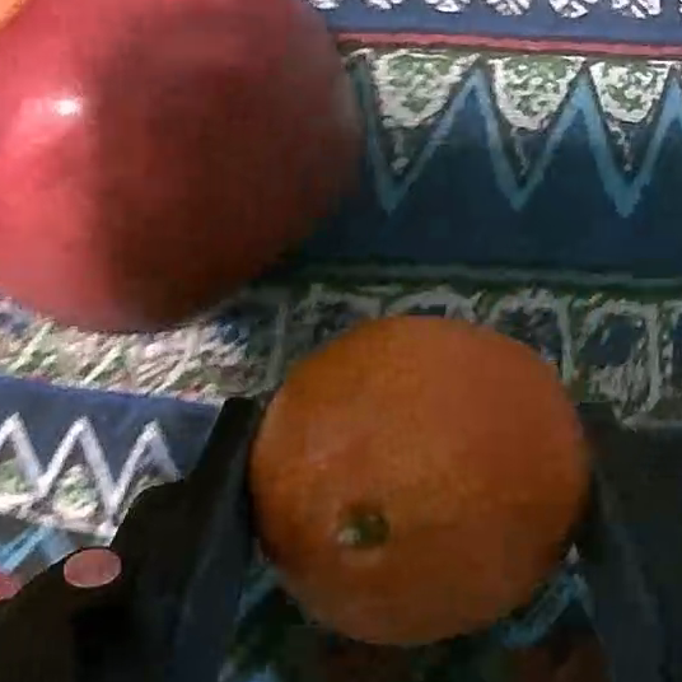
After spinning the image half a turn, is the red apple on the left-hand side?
no
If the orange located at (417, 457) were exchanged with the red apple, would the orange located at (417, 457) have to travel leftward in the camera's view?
yes
